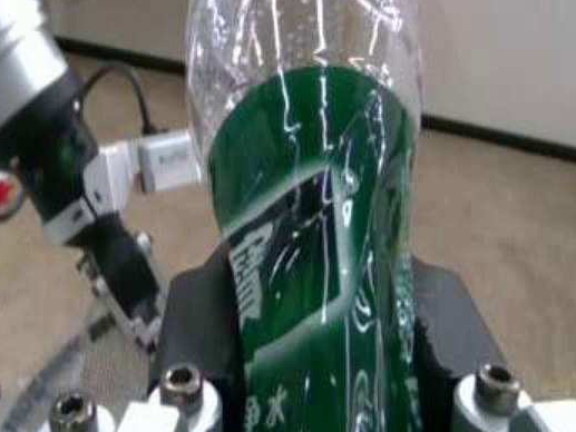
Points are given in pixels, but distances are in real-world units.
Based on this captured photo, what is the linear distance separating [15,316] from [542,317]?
110.2 centimetres

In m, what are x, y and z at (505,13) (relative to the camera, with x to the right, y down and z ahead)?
(0.812, -0.566, 2.129)

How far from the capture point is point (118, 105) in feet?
6.179

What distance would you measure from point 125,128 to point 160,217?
1.691 feet

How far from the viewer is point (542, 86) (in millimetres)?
2169

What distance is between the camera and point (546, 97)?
2174mm

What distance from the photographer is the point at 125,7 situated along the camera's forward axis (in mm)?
2331

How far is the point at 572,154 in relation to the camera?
7.262 ft

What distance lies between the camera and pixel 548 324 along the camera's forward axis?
121.0cm

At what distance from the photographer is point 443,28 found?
7.145 feet

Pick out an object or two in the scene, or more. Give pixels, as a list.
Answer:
- bottle [313, 294]

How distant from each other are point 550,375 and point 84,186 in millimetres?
1003

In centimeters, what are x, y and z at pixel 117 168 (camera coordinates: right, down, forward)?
(-10.6, -2.2, 33.5)

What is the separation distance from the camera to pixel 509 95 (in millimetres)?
2195
